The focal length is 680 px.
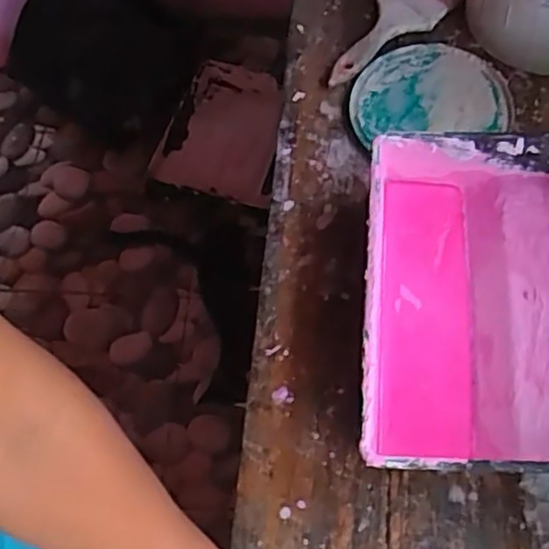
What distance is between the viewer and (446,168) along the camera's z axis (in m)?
0.601

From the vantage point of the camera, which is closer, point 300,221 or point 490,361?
point 490,361

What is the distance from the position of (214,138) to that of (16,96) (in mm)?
530

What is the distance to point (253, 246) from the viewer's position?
55.38 inches

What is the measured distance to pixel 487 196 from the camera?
59.8 cm

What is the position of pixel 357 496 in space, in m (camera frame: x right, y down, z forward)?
(0.065, 0.173, 0.533)

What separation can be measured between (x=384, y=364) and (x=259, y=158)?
92.5 centimetres

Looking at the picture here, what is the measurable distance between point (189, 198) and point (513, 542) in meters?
1.073

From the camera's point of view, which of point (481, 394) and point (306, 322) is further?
point (306, 322)

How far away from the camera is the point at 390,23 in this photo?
0.709 metres

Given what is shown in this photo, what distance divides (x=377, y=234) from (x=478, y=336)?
11.9cm

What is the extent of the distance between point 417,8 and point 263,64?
0.915 meters

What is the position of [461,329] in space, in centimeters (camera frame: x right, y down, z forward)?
(15.6, 4.6, 55.8)

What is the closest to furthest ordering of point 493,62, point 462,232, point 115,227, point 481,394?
point 481,394 < point 462,232 < point 493,62 < point 115,227

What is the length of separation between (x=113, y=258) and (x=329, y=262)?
94.7 cm

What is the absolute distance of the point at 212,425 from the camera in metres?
1.267

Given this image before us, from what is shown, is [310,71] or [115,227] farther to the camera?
[115,227]

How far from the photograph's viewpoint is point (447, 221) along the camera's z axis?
0.601m

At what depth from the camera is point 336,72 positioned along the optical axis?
0.689 meters

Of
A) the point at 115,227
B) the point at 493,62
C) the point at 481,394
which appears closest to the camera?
the point at 481,394

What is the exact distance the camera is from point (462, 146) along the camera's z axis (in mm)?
572

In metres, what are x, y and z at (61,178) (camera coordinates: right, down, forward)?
(-0.475, -0.218, 1.547)

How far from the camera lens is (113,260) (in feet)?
4.842
